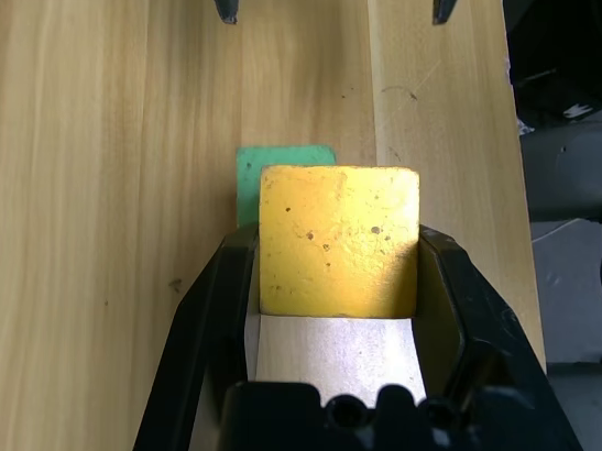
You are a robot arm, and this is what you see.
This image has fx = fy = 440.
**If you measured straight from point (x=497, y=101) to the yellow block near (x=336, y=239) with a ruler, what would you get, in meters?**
0.207m

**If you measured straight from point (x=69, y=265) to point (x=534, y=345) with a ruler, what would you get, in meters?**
0.257m

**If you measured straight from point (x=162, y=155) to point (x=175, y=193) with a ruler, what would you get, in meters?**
0.023m

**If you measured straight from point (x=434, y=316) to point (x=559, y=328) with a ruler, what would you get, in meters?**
1.039m

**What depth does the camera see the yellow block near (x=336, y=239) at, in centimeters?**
10.7cm

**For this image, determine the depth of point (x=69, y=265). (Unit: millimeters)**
234mm

